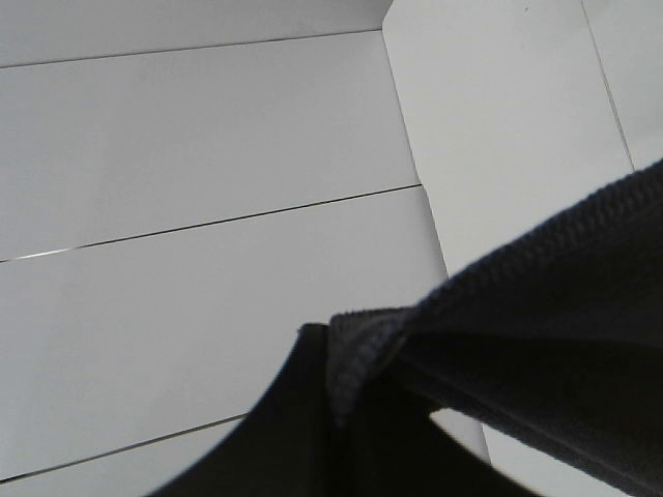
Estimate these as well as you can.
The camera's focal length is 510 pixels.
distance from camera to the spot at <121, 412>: 1.012 m
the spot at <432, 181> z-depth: 1.156 m
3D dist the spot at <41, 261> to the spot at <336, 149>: 0.662 m
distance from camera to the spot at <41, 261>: 1.037 m
